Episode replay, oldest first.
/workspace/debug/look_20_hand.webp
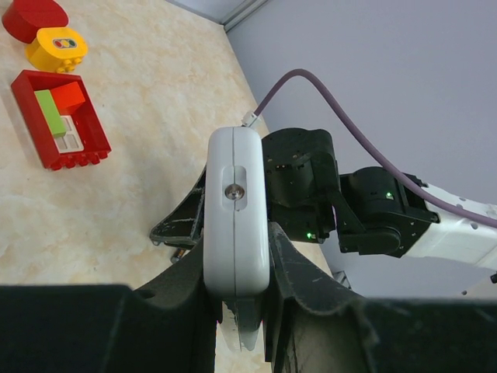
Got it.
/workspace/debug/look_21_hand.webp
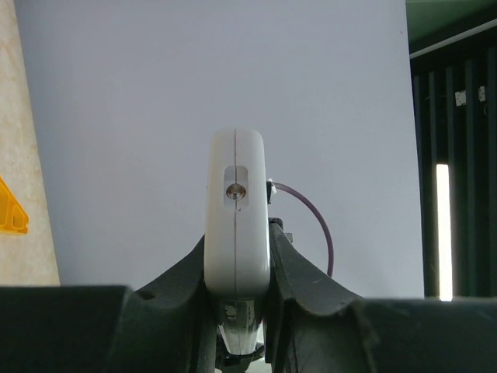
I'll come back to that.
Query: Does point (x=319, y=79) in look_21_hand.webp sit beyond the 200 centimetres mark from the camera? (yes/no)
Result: No.
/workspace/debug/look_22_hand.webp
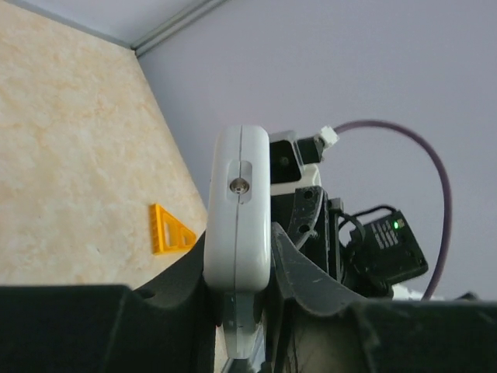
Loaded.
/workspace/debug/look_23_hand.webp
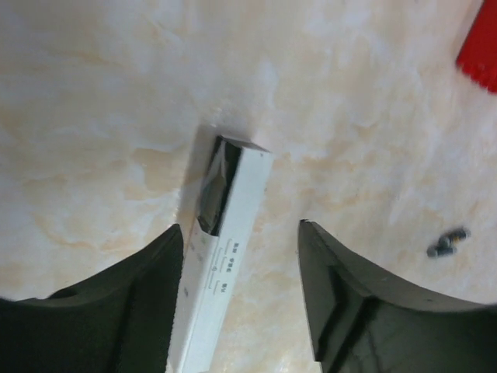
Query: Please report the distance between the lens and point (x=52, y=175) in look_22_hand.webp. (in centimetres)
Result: 45.3
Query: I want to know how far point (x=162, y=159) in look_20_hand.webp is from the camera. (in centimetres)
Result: 49.5
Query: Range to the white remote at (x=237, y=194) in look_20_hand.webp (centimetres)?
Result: 9.2
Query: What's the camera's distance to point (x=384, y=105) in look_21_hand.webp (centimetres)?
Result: 90.2
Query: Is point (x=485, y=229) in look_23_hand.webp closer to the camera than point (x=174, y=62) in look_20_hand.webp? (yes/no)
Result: Yes.
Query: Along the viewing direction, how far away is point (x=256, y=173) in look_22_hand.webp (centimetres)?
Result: 9.5
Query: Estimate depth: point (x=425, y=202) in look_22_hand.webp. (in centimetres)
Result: 75.6
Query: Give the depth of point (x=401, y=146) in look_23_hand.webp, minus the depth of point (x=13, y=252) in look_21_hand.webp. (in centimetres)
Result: -26.6
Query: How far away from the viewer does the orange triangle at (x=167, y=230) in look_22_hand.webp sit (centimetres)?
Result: 64.0
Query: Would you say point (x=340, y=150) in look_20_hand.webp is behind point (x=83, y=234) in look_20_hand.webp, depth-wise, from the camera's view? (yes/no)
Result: Yes.
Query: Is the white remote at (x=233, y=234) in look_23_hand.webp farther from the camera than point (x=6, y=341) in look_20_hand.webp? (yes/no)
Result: Yes.
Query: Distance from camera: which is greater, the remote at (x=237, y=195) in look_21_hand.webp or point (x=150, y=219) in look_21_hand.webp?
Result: point (x=150, y=219) in look_21_hand.webp
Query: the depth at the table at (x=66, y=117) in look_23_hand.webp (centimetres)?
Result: 15.4
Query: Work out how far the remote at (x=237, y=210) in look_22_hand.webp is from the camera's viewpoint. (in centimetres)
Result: 8.9
